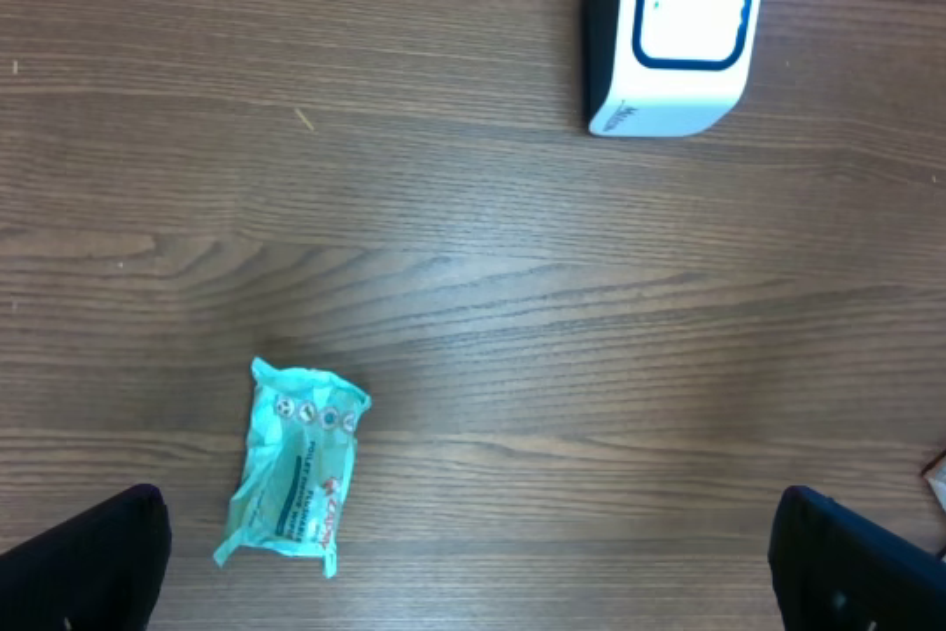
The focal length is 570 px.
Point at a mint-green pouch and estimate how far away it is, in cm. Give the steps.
Location: (309, 404)
Edge pixels: (278, 551), (314, 369)
Size in pixels = sqrt((314 - 278)^2 + (551 - 369)^2) = 186 px
Actual size ≈ 11.1 cm
Distance from the camera = focal length * actual size / size in pixels = 570 * 11.1 / 186 = 34.0 cm
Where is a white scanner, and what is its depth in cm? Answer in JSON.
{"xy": [666, 46], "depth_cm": 33.7}
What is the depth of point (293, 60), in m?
0.370
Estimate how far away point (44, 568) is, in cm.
6.7
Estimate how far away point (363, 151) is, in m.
0.377
